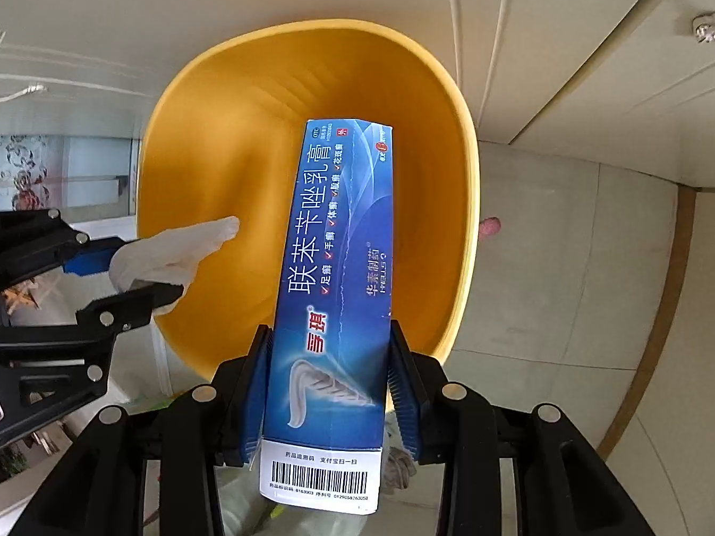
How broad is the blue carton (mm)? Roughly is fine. 38 millimetres
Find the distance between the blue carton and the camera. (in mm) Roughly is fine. 109 millimetres
